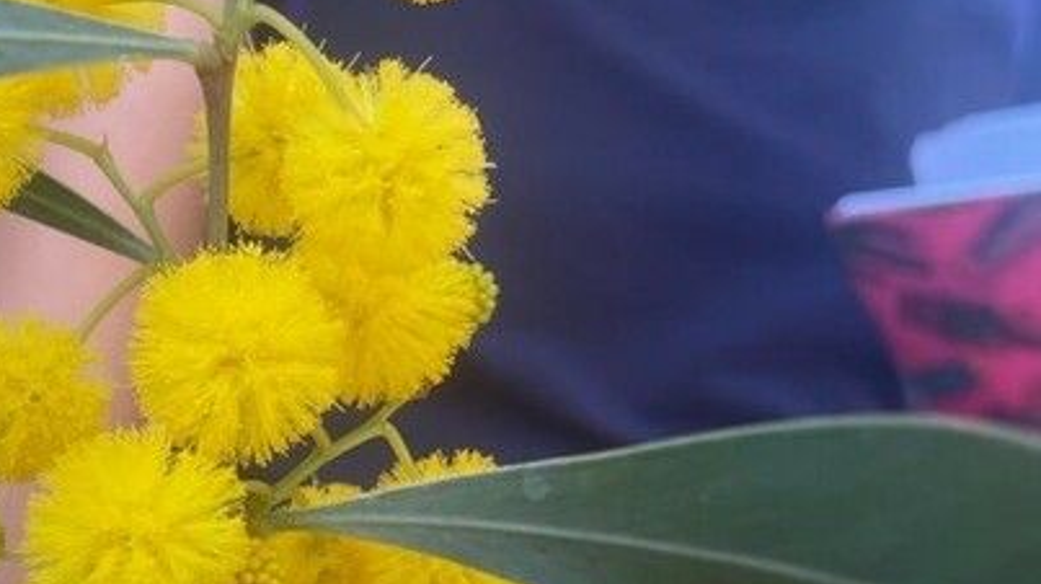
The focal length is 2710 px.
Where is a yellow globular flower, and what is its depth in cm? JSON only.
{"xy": [135, 525], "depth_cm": 25.9}
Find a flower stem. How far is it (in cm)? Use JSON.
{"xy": [117, 184], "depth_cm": 27.0}
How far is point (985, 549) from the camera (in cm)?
22.1
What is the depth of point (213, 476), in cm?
26.3
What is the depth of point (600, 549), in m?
0.245
